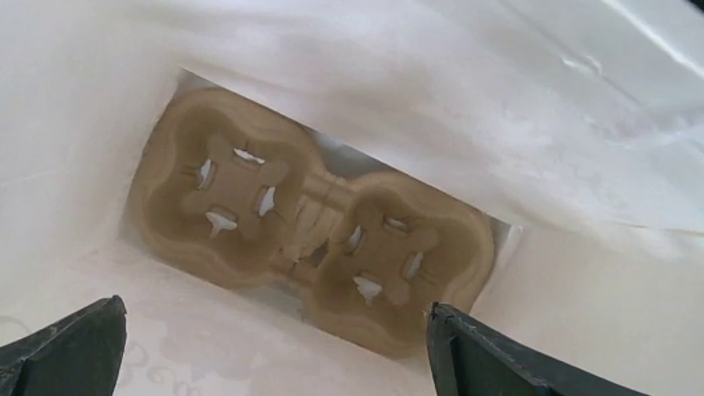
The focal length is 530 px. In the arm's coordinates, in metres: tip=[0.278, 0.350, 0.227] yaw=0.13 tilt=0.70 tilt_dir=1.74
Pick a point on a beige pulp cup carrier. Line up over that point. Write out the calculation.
Beige pulp cup carrier: at (236, 198)
Where the gripper would land: (286, 228)
Offset right in the picture ≈ -0.033 m
Offset up in the picture ≈ 0.015 m
Picture right, in the arm's axes = (cos(yaw), sin(yaw)) = (cos(0.13), sin(0.13)) = (0.992, 0.130)
Picture up, in the arm's axes = (-sin(yaw), cos(yaw)) = (-0.130, 0.992)
Move = offset right × picture right + offset up × picture up = -0.033 × (0.992, 0.130) + 0.015 × (-0.130, 0.992) = (-0.035, 0.011) m
Goal = tip + move = (0.278, 0.350) + (-0.035, 0.011) = (0.243, 0.361) m
Distance to move = √((-0.035)² + 0.011²) = 0.037 m
Lined up before moving (within 0.02 m)? 0.037 ≥ 0.02, so no
